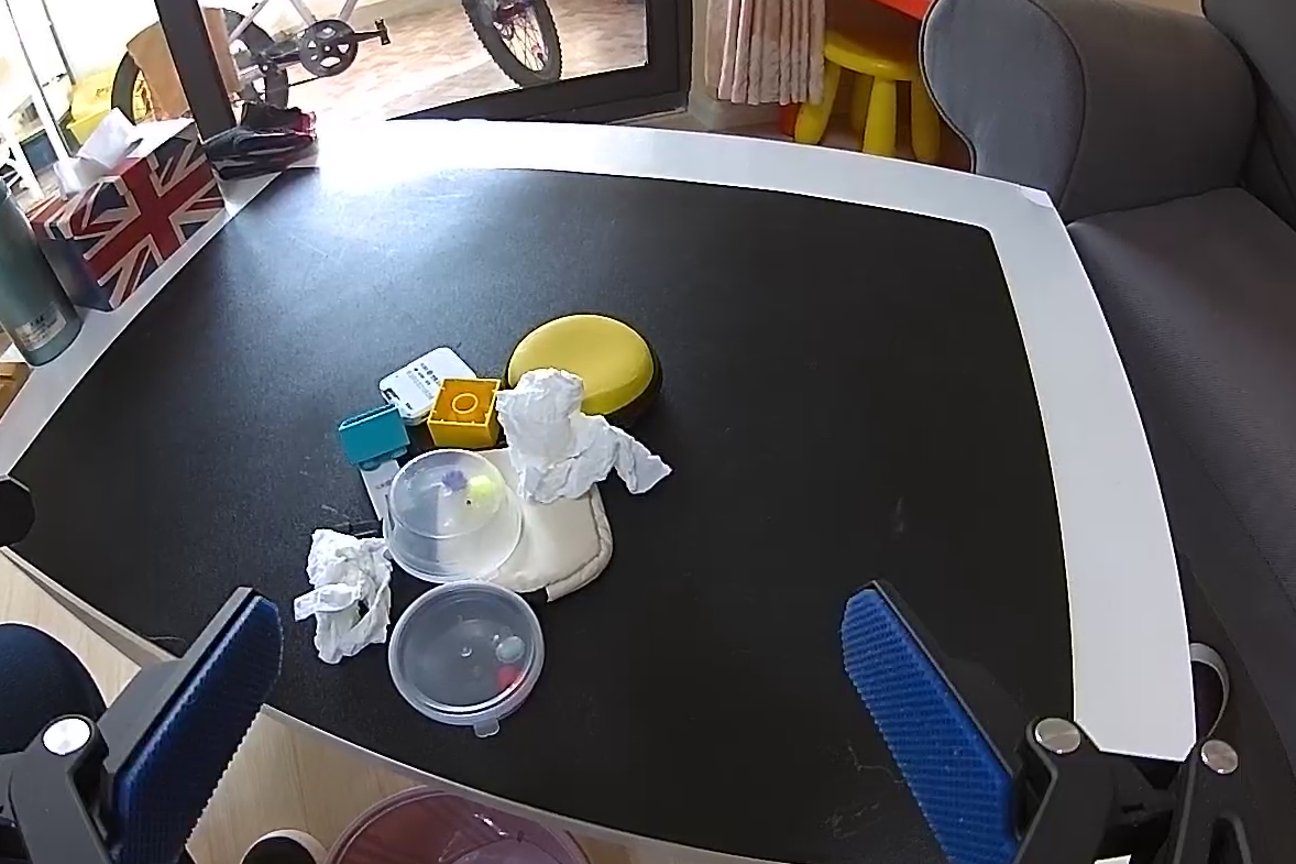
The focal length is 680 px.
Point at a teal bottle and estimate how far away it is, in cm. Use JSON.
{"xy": [22, 264], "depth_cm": 40.2}
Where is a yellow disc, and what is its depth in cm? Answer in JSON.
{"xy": [597, 349], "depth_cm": 34.1}
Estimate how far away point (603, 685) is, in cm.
25.2
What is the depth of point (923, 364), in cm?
34.9
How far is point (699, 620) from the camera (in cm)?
26.7
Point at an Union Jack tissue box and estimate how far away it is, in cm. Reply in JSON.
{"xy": [139, 215], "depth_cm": 48.3}
